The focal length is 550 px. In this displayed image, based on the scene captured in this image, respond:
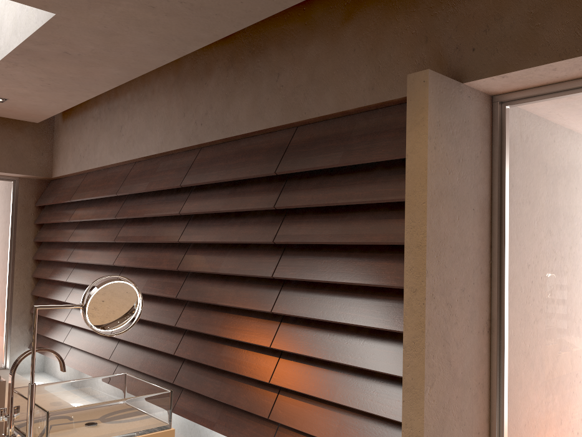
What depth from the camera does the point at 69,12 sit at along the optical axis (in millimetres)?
2892

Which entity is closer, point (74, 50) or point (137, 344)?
point (74, 50)

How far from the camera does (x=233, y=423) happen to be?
3.24m

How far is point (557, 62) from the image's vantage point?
203 cm

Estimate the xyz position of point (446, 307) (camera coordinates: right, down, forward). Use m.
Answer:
(0.61, 0.35, 2.18)

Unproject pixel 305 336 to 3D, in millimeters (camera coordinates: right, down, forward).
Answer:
(77, 607, 2849)

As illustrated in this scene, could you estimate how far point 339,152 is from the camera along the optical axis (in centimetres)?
274

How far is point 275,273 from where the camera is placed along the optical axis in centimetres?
300

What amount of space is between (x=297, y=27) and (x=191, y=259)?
1.62 meters

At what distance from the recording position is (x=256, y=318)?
319 cm

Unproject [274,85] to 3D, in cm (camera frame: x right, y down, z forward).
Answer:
(-10, -77, 321)

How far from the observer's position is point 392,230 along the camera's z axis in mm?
2471

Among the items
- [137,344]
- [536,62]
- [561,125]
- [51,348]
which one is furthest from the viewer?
[51,348]

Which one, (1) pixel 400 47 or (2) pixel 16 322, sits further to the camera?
(2) pixel 16 322

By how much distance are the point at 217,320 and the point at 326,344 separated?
0.94 metres

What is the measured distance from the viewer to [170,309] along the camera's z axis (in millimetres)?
3852

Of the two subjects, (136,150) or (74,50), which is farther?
(136,150)

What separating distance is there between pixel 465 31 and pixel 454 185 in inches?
25.6

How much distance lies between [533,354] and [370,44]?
62.7 inches

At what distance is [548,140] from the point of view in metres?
2.31

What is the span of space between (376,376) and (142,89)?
9.88 feet

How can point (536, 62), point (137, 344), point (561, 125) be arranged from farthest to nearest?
1. point (137, 344)
2. point (561, 125)
3. point (536, 62)

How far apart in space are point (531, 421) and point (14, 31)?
3574 mm
